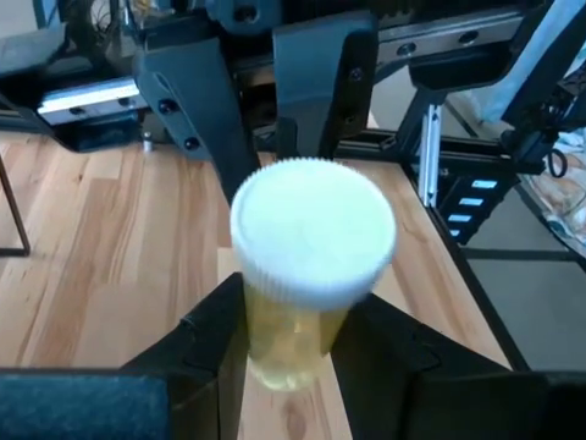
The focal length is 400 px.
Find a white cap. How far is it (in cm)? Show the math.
Position in the image: (313, 224)
Edge pixels: (232, 234), (396, 234)
Span in pixels = 396 − 232 = 164 px
Real span ≈ 2.9 cm
Distance from the camera = focal length × real span / span in pixels = 400 × 2.9 / 164 = 7.1 cm
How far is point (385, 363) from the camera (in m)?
0.068
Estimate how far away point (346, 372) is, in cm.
8.7
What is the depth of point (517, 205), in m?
2.229
